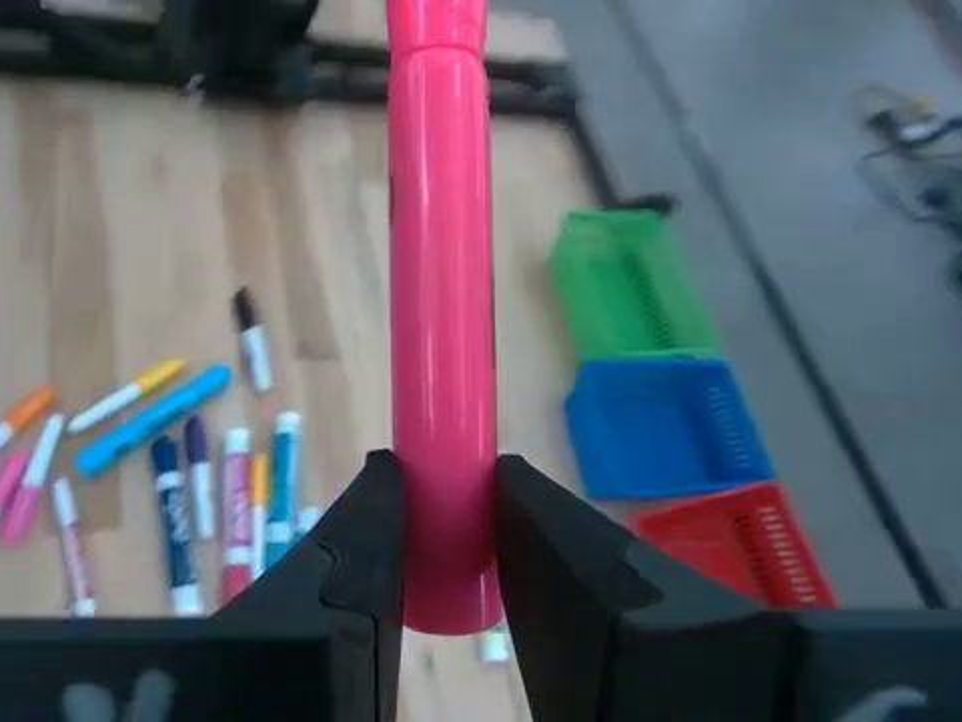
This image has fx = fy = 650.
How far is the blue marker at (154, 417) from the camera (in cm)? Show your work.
Real size: about 12.0 cm
Edge pixels: (78, 469), (227, 369)
Apparent size = sqrt((227 - 78)^2 + (469 - 369)^2) = 179 px
Depth = focal length * real size / apparent size = 650 * 12.0 / 179 = 43.6 cm
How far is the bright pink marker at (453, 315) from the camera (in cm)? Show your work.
Real size: about 1.7 cm
Edge pixels: (391, 317), (493, 315)
Apparent size = sqrt((493 - 391)^2 + (317 - 315)^2) = 102 px
Depth = focal length * real size / apparent size = 650 * 1.7 / 102 = 10.8 cm
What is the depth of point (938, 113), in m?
3.064
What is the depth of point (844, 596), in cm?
163.3
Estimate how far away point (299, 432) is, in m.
0.488
